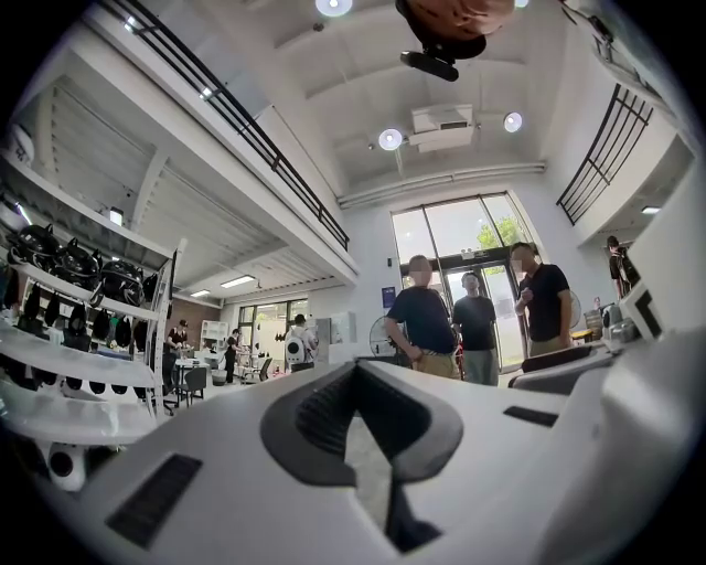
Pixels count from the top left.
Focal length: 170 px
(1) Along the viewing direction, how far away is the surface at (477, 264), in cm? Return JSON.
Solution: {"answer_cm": 325.5}
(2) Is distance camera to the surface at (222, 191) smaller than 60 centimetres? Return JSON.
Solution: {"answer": false}
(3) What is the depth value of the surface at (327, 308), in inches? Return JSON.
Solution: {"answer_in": 154.5}
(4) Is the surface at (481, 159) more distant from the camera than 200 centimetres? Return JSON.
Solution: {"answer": true}
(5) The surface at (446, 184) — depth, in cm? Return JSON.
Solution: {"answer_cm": 368.7}
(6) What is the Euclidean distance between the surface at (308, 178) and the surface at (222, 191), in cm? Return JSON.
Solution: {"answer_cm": 229.7}
